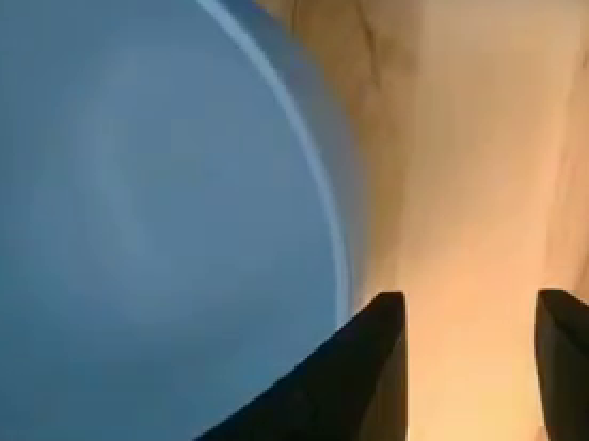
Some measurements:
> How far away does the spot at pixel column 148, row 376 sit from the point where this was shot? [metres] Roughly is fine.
0.23 m
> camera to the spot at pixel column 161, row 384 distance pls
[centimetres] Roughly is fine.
23 cm
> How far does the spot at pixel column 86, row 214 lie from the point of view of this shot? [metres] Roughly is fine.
0.24 m
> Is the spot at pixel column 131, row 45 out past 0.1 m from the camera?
Yes
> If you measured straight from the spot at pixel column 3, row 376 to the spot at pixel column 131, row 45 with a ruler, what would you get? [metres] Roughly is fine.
0.10 m
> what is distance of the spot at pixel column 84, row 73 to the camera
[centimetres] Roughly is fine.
22 cm
